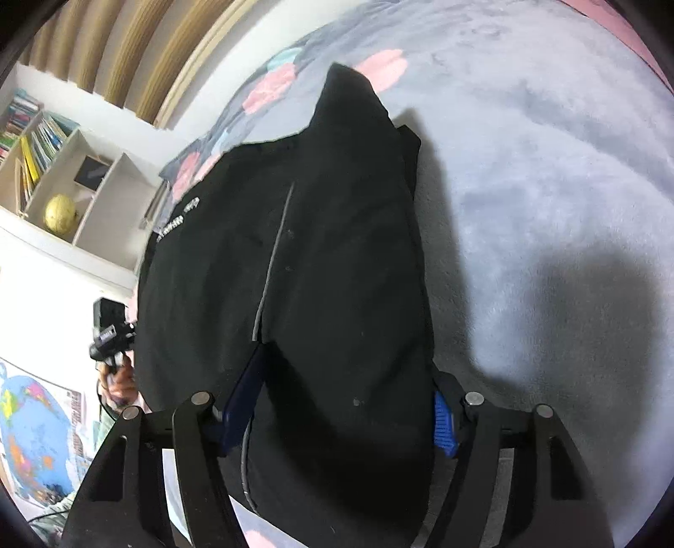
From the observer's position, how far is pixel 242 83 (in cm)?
69.8

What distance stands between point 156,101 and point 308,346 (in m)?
1.175

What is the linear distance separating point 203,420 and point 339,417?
52 millimetres

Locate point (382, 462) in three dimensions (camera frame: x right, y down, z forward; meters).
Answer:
(0.018, 0.070, 0.082)

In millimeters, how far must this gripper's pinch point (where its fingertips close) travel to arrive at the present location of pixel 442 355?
58

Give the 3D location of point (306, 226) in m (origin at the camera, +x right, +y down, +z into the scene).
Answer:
(-0.015, -0.029, 0.136)

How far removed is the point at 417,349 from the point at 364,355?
21mm

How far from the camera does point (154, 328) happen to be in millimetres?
217

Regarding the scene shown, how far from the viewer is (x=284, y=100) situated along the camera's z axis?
0.462m

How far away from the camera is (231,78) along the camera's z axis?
2.193 ft

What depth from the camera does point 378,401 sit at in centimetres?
9.1

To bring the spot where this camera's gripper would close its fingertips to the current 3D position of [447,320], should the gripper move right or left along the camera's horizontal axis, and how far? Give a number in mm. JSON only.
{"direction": "right", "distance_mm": 61}

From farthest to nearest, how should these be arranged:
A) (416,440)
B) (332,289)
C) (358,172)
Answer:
(358,172) → (332,289) → (416,440)

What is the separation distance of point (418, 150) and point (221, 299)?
0.189 meters

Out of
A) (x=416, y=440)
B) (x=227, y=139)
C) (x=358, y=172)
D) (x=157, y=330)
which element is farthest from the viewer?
(x=227, y=139)

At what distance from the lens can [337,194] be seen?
0.439 ft

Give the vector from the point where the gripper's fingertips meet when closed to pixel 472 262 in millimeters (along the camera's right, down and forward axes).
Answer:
(77, -47, 6)

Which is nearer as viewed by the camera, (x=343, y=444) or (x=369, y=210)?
(x=343, y=444)

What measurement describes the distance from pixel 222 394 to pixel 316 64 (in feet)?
2.080

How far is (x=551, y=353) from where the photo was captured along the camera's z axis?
91 millimetres

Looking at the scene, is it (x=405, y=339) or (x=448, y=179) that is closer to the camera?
(x=405, y=339)

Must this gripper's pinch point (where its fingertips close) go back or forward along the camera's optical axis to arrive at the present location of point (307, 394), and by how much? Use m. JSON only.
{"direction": "back", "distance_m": 0.029}

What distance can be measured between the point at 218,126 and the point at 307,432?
1.041 meters

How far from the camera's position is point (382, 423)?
0.286ft

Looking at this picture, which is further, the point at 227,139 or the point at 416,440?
the point at 227,139

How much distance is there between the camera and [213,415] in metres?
0.066

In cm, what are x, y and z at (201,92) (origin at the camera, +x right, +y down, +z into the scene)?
(-51.7, -72.7, 70.6)
